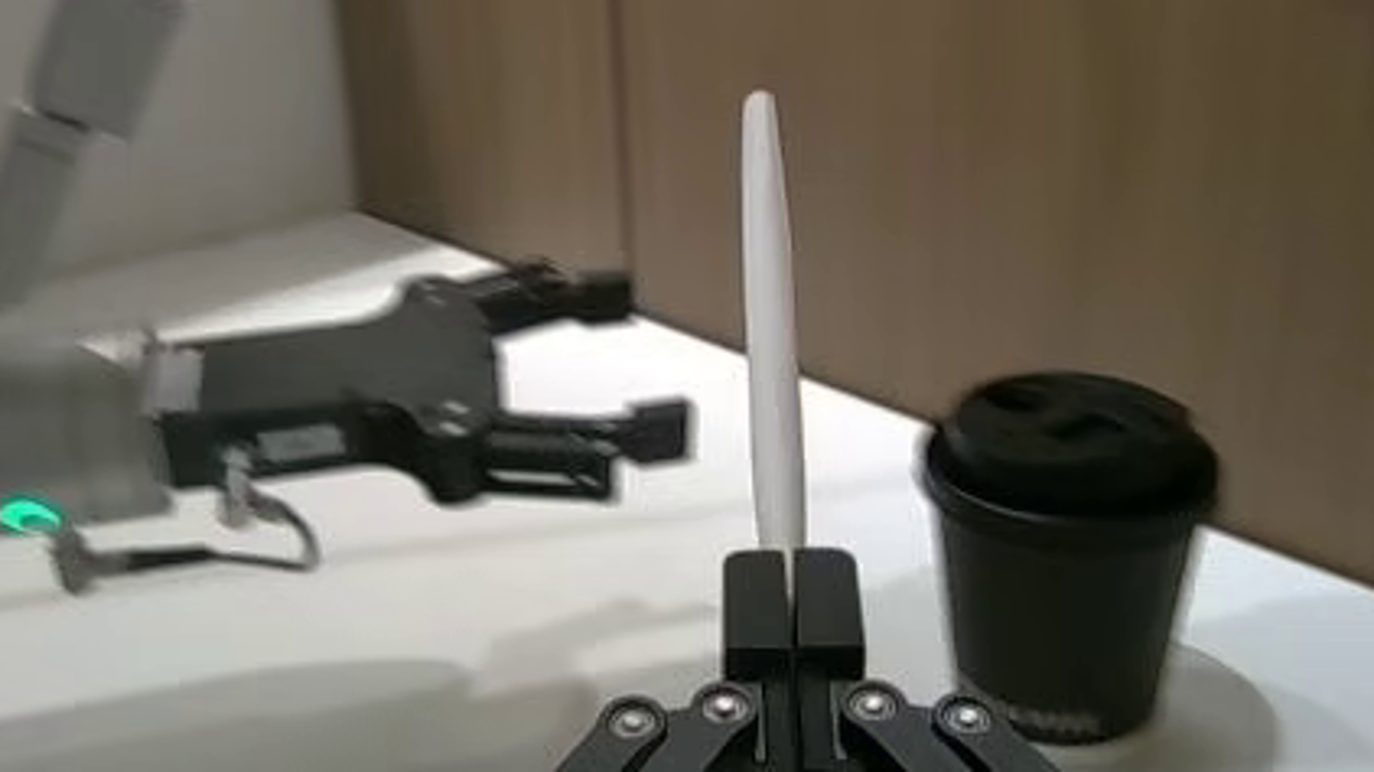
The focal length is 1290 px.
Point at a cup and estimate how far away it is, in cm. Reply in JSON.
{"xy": [1066, 548], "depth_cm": 36.1}
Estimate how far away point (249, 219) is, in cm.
100.4
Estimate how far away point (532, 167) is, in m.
0.779
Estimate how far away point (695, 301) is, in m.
0.703
